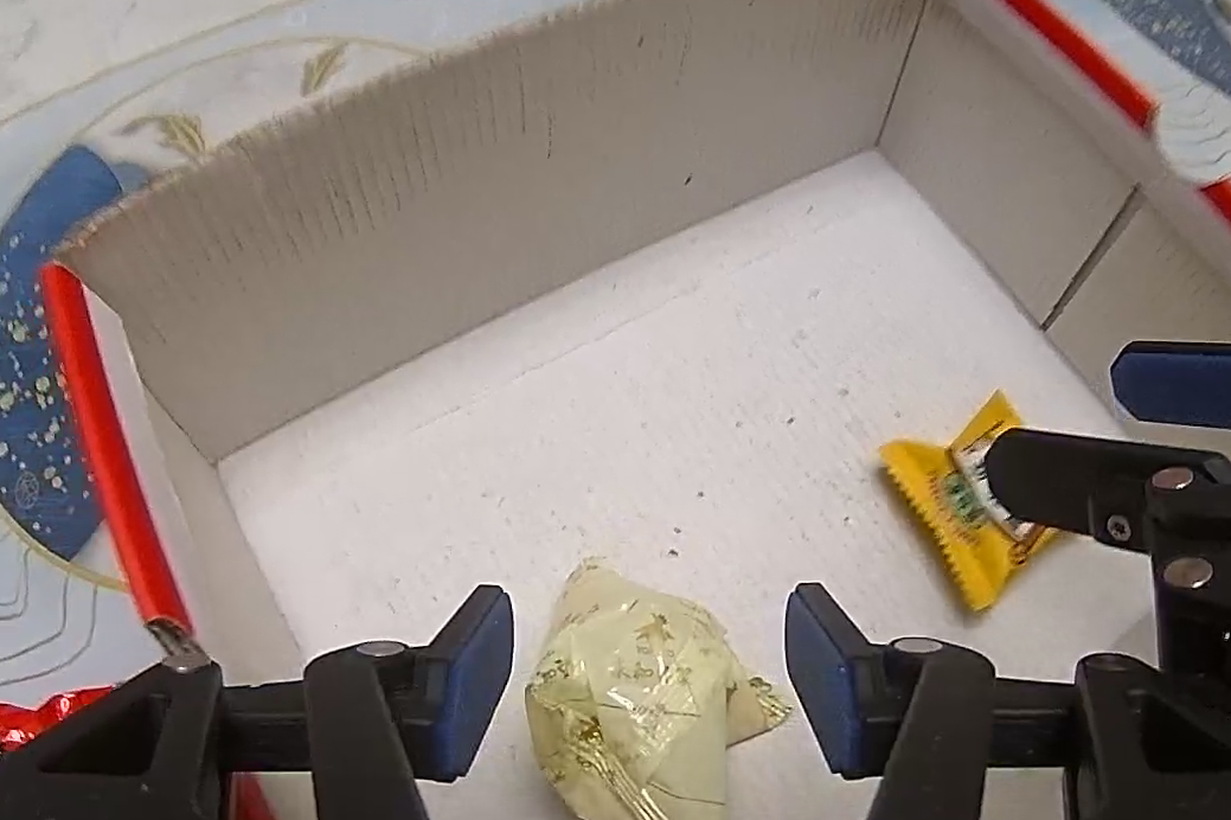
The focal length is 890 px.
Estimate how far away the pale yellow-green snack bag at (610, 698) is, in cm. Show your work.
True size: about 4.5 cm
Edge pixels: (537, 663), (727, 755)
Apparent size = sqrt((727 - 537)^2 + (755 - 663)^2) = 211 px
Depth = focal length * true size / apparent size = 890 * 4.5 / 211 = 19.0 cm
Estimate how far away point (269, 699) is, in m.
0.092
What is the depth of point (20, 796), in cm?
5.8
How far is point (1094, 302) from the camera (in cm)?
27.0
